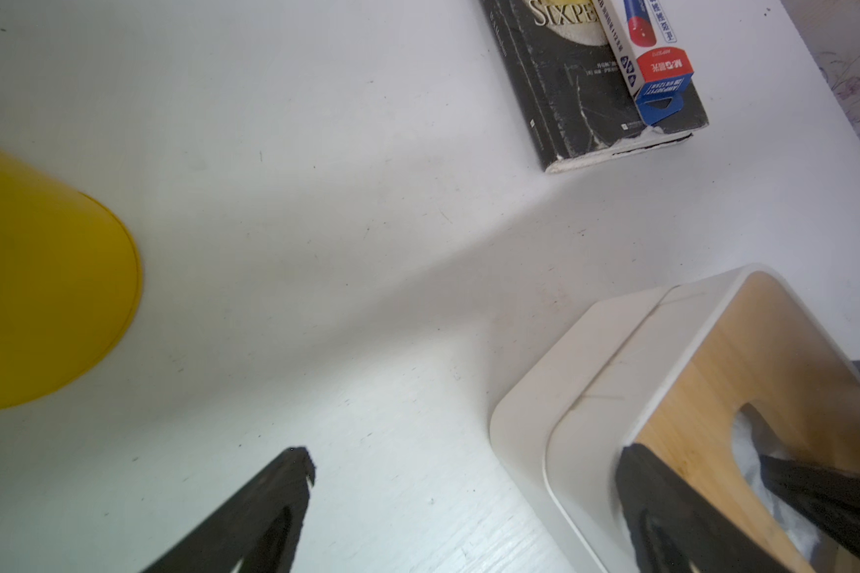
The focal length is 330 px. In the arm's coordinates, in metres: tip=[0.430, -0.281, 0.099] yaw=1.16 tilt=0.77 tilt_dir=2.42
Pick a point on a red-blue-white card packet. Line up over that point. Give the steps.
Red-blue-white card packet: at (650, 42)
Spot straight below the gripper: (419, 417)
Error right in the image ≈ 0.153 m
Error up in the image ≈ 0.235 m
Image right, in the arm's axes = (cos(yaw), sin(yaw)) = (cos(1.16), sin(1.16)) = (0.399, 0.917)
Image up, in the arm's axes = (-sin(yaw), cos(yaw)) = (-0.917, 0.399)
Move = error right × image right + error up × image up = 0.153 × (0.399, 0.917) + 0.235 × (-0.917, 0.399) = (-0.154, 0.234) m
Goal = tip + move = (0.430, -0.281) + (-0.154, 0.234) = (0.276, -0.047) m
Length of the move = √((-0.154)² + 0.234²) = 0.280 m
Lined up before moving (within 0.02 m)? 0.280 ≥ 0.02, so no
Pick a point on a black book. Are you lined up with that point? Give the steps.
Black book: at (577, 93)
Spot straight below the gripper: (419, 417)
Error right in the image ≈ 0.101 m
Error up in the image ≈ 0.197 m
Image right, in the arm's axes = (cos(yaw), sin(yaw)) = (cos(1.16), sin(1.16)) = (0.399, 0.917)
Image up, in the arm's axes = (-sin(yaw), cos(yaw)) = (-0.917, 0.399)
Move = error right × image right + error up × image up = 0.101 × (0.399, 0.917) + 0.197 × (-0.917, 0.399) = (-0.140, 0.171) m
Goal = tip + move = (0.430, -0.281) + (-0.140, 0.171) = (0.290, -0.110) m
Length of the move = √((-0.140)² + 0.171²) = 0.221 m
Lined up (within 0.02 m)? 0.221 ≥ 0.02, so no
